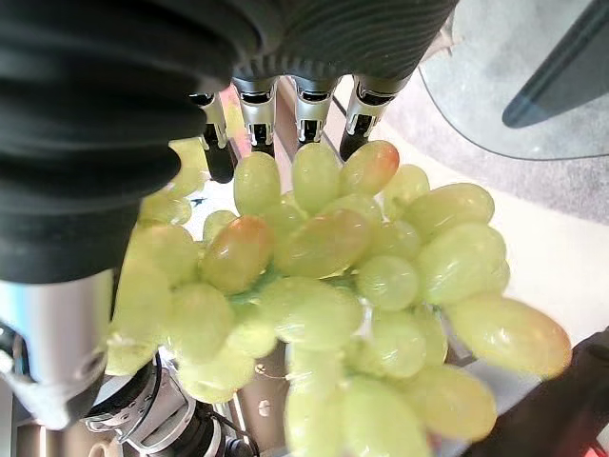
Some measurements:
Prompt: Tell me how far into the scene point x=476, y=352 sits, measured from the camera. (in cm)
Response: 9.3 centimetres, roughly.

Prompt: Could you check if point x=373, y=314 is closer to the camera than 20 centimetres? True or false?
Response: True.

Prompt: What's the distance to point x=527, y=96 from the camera position in cm?
Response: 56.0 centimetres from the camera.

Prompt: how much further is point x=376, y=111 than point x=358, y=88 from the cam
(in cm)
Response: Point x=376, y=111 sits 2.0 centimetres further back.

Prompt: If I'm looking through this camera, how far away is point x=261, y=327 in cm?
Response: It's about 10.7 centimetres away.

